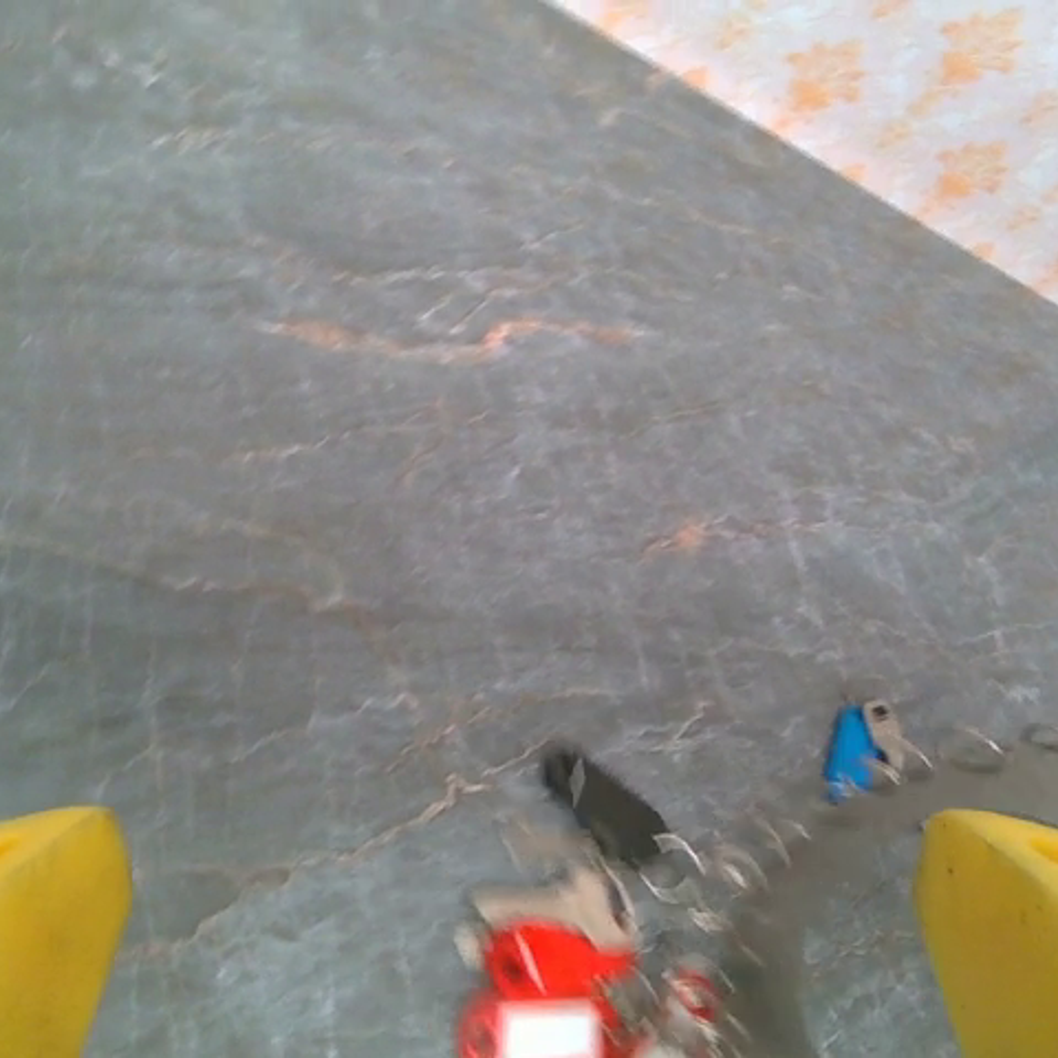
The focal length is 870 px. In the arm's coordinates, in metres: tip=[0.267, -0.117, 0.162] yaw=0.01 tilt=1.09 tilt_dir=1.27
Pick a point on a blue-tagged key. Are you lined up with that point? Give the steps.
Blue-tagged key: at (847, 752)
Spot straight below the gripper: (204, 965)
Error right in the picture ≈ 0.230 m
Error up in the picture ≈ 0.085 m
Picture right, in the arm's axes = (cos(yaw), sin(yaw)) = (cos(0.01), sin(0.01)) = (1.000, 0.010)
Picture up, in the arm's axes = (-sin(yaw), cos(yaw)) = (-0.010, 1.000)
Move = error right · picture right + error up · picture up = 0.230 · (1.000, 0.010) + 0.085 · (-0.010, 1.000) = (0.229, 0.087) m
Target = tip + move = (0.267, -0.117) + (0.229, 0.087) = (0.496, -0.030) m
Length of the move = √(0.229² + 0.087²) = 0.245 m
Lined up (within 0.02 m)? 0.245 ≥ 0.02, so no
